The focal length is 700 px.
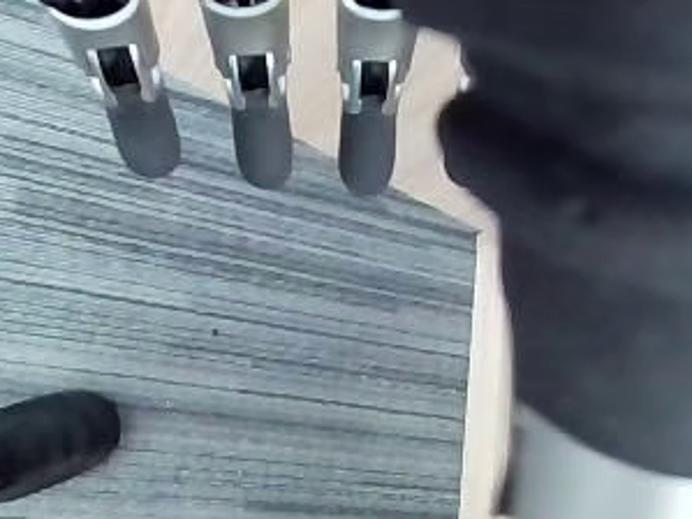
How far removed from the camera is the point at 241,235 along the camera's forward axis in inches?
25.52

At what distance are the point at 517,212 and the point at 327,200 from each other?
2.102 feet

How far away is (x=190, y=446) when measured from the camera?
59.2cm

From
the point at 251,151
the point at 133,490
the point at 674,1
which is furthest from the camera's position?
the point at 133,490

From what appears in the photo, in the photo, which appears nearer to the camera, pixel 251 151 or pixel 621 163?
pixel 621 163

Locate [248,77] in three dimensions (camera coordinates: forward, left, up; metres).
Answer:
(0.168, 0.023, 0.043)

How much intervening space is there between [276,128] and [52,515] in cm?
47.4

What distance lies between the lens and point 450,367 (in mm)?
716

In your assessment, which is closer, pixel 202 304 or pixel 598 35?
pixel 598 35

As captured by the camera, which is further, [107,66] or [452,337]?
[452,337]

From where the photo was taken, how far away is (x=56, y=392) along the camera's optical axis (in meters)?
0.557

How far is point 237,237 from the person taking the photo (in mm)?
647

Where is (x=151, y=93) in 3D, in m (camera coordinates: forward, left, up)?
(0.154, 0.042, 0.036)

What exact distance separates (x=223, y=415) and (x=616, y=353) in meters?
0.584

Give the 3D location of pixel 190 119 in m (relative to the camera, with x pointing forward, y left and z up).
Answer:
(0.650, 0.142, 0.128)

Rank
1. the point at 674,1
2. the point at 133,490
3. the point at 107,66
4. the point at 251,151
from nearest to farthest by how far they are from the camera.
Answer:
the point at 674,1
the point at 107,66
the point at 251,151
the point at 133,490

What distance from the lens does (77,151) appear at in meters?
0.602

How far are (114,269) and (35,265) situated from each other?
2.40 inches

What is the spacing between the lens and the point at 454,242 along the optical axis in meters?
0.749

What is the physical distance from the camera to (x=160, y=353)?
23.51 inches

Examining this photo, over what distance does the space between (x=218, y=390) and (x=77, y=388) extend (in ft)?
0.383

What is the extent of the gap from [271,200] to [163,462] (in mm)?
257

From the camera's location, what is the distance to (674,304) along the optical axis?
50 millimetres
